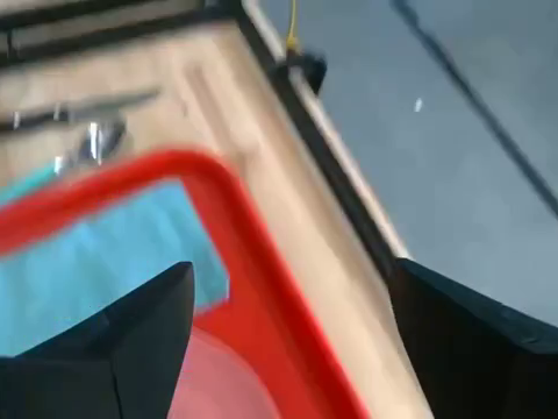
Would a 0.5 meters advance of the TCP along its approach vector fall short of the spoon at pixel (105, 133)? Write 1 for yes and 0 for no.
Answer: 0
Does the spoon at pixel (105, 133) appear on the right-hand side relative to the gripper? Write 1 for yes and 0 for no.
Answer: 0
Tell me which way, left or right, the TCP should go for the knife at pixel (24, 121). Reply in plain English.
Answer: Measured against the claw, the knife at pixel (24, 121) lies left.
How far off are the gripper fingertips from the teal napkin at pixel (24, 296)? A rough figure will do. Reply in plain English.
Answer: Measured at the fingertips, my distance to the teal napkin at pixel (24, 296) is 0.31 meters.
The knife at pixel (24, 121): still ahead of the fingertips after they advance 0.18 meters in the direction they face? Write 1 for yes and 0 for no.
Answer: 1
